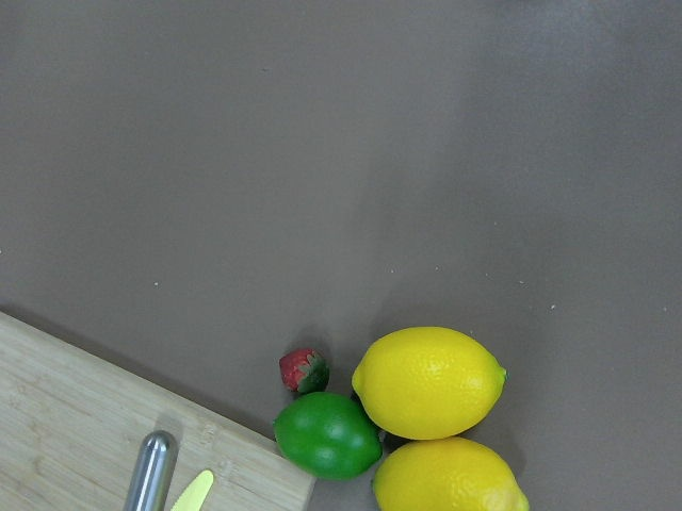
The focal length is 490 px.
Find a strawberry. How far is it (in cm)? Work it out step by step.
Location: (304, 369)
Endpoints: (282, 374), (327, 366)
Span in pixels = sqrt((327 - 282)^2 + (374 - 366)^2) = 46 px
True span ≈ 3.1 cm
Depth = focal length * true span / span in pixels = 490 * 3.1 / 46 = 33.0 cm
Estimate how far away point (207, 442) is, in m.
0.361
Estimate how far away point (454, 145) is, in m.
0.339
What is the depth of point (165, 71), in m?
0.403
